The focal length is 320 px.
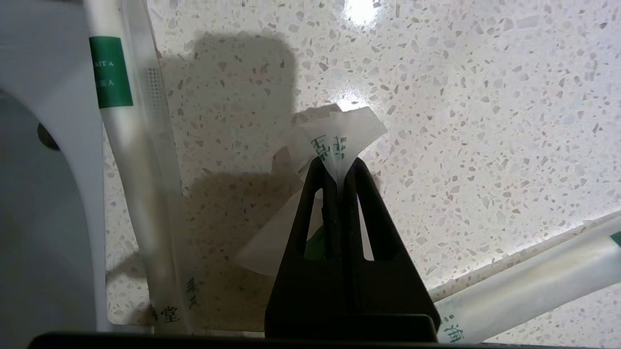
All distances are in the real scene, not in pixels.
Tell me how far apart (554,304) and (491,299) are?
0.036m

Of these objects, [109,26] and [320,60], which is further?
[320,60]

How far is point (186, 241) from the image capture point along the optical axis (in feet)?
0.562

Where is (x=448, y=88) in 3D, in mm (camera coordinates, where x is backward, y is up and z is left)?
(-163, 47, -72)

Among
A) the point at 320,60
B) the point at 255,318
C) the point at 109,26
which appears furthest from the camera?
the point at 255,318

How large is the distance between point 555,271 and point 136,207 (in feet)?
0.731

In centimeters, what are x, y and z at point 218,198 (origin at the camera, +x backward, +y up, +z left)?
(-17.0, -1.1, 4.9)

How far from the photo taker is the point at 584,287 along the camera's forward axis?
174mm

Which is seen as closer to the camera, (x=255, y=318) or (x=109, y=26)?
(x=109, y=26)

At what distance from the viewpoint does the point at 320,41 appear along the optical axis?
15.6cm

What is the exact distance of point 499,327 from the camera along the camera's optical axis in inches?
6.84

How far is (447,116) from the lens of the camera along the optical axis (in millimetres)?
166

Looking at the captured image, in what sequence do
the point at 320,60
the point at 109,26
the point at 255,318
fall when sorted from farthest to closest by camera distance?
the point at 255,318, the point at 320,60, the point at 109,26

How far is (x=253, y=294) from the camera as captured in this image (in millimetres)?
183

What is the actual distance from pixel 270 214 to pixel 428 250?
92 mm

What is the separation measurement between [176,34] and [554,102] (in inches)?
7.81

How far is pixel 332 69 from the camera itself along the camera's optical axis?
0.159 m

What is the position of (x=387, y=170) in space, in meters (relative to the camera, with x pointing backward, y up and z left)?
(-0.171, 0.005, -0.042)

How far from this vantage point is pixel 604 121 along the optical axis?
17.1 cm

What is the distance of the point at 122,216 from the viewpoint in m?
0.168

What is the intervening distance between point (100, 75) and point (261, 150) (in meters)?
0.076

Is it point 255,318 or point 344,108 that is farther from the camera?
point 255,318

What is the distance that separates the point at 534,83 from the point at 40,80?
475 mm
